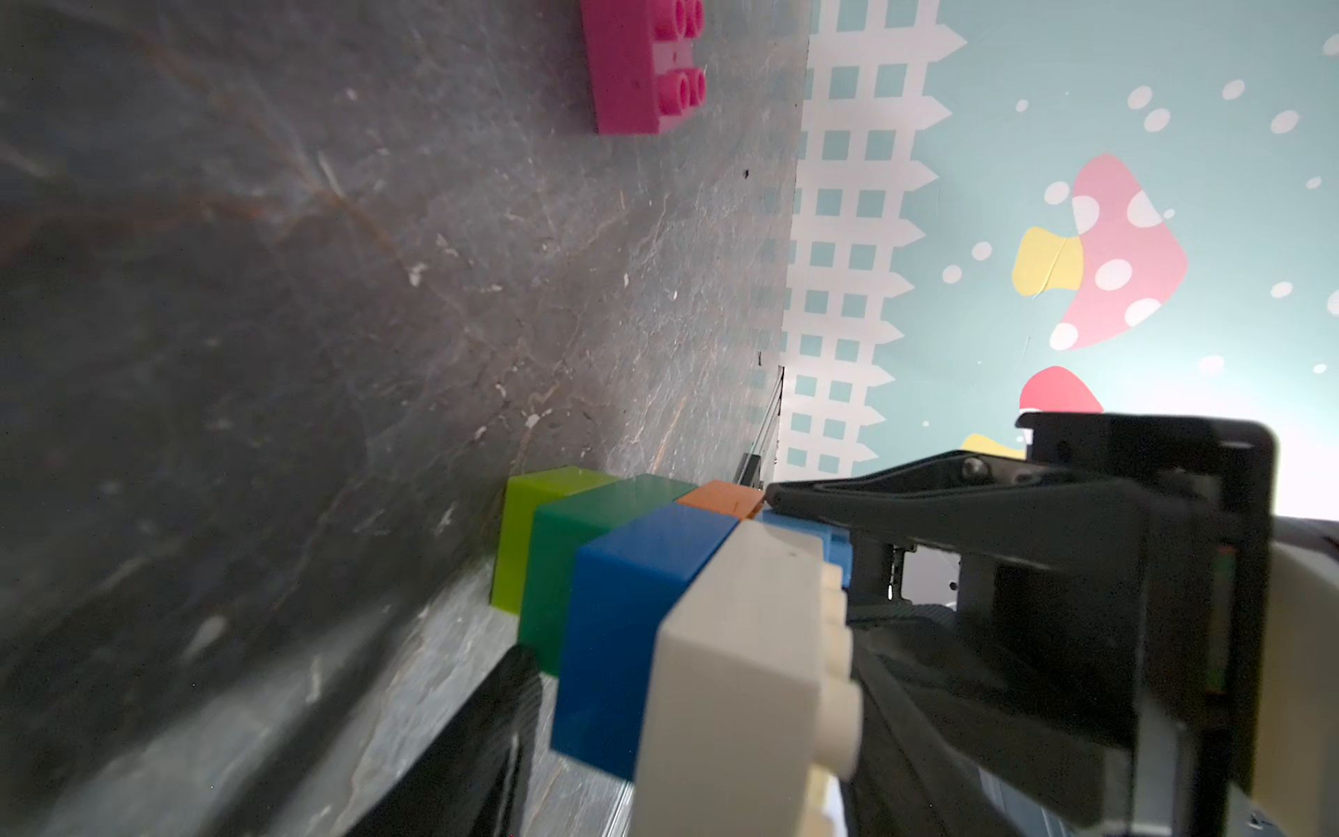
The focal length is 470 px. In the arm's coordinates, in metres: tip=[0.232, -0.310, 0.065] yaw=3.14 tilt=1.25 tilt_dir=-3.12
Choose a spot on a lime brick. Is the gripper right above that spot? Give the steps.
Lime brick: pixel (532, 489)
Spot straight below the gripper: (538, 627)
Offset right in the picture: about 0.020 m
Offset up in the picture: about 0.018 m
Picture right, in the arm's axes = (cos(yaw), sin(yaw)) = (cos(3.14), sin(3.14)) = (-1.000, 0.002)
Picture up, in the arm's axes = (-sin(yaw), cos(yaw)) = (-0.002, -1.000)
Move = offset right * picture right + offset up * picture up = 0.020 * (-1.000, 0.002) + 0.018 * (-0.002, -1.000) = (-0.020, -0.018) m
New position = tip + move = (0.232, -0.310) + (-0.020, -0.018) = (0.212, -0.328) m
Distance to move = sqrt((-0.020)^2 + (-0.018)^2) = 0.027 m
Lined up (within 0.02 m)? 0.027 >= 0.02, so no
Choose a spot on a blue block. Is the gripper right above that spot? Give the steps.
Blue block: pixel (639, 565)
Spot straight below the gripper: (538, 627)
Offset right in the picture: about 0.000 m
Offset up in the picture: about 0.024 m
Picture right, in the arm's axes = (cos(yaw), sin(yaw)) = (cos(3.14), sin(3.14)) = (-1.000, 0.002)
Picture up, in the arm's axes = (-sin(yaw), cos(yaw)) = (-0.002, -1.000)
Move = offset right * picture right + offset up * picture up = 0.000 * (-1.000, 0.002) + 0.024 * (-0.002, -1.000) = (0.000, -0.024) m
New position = tip + move = (0.232, -0.310) + (0.000, -0.024) = (0.232, -0.334) m
Distance to move = sqrt(0.000^2 + (-0.024)^2) = 0.024 m
Lined up (within 0.02 m)? 0.024 >= 0.02, so no
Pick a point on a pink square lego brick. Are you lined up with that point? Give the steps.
Pink square lego brick: pixel (648, 85)
Spot straight below the gripper: (538, 627)
Offset right in the picture: about 0.078 m
Offset up in the picture: about 0.105 m
Picture right, in the arm's axes = (cos(yaw), sin(yaw)) = (cos(3.14), sin(3.14)) = (-1.000, 0.002)
Picture up, in the arm's axes = (-sin(yaw), cos(yaw)) = (-0.002, -1.000)
Move = offset right * picture right + offset up * picture up = 0.078 * (-1.000, 0.002) + 0.105 * (-0.002, -1.000) = (-0.078, -0.105) m
New position = tip + move = (0.232, -0.310) + (-0.078, -0.105) = (0.154, -0.415) m
Distance to move = sqrt((-0.078)^2 + (-0.105)^2) = 0.131 m
Lined up (within 0.02 m)? 0.131 >= 0.02, so no
